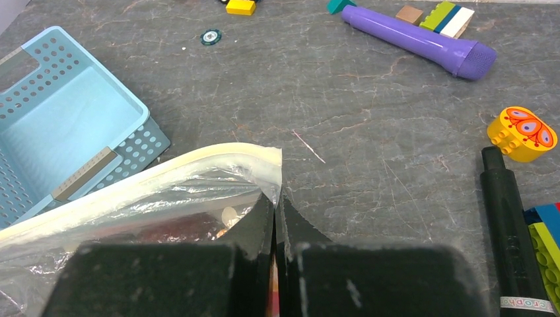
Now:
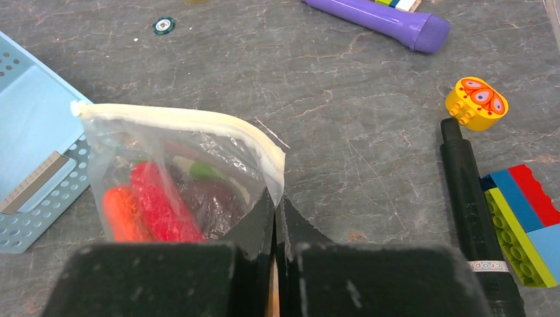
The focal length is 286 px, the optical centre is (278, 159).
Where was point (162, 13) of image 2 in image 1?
[209, 25]
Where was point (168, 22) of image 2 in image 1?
[215, 34]
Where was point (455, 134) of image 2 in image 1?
[497, 163]
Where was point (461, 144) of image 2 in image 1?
[503, 174]
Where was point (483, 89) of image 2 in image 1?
[530, 120]
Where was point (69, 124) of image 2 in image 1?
[120, 122]
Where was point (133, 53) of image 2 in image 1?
[180, 61]
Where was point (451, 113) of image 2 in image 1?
[493, 142]
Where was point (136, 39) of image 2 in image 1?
[184, 48]
